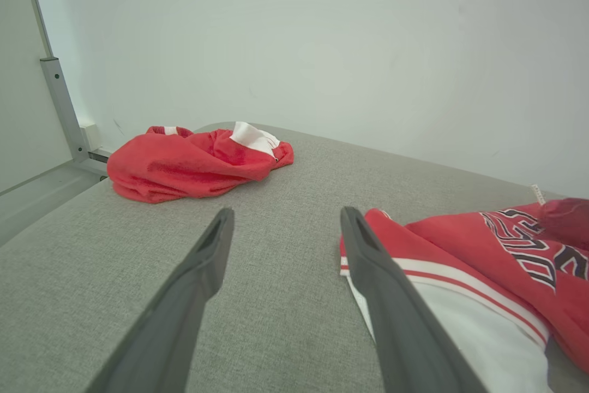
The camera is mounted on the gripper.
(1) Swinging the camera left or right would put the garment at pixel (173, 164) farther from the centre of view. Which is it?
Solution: right
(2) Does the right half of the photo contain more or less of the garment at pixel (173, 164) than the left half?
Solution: less
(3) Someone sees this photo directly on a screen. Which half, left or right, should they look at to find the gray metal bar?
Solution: left
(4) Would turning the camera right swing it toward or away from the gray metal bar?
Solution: away from
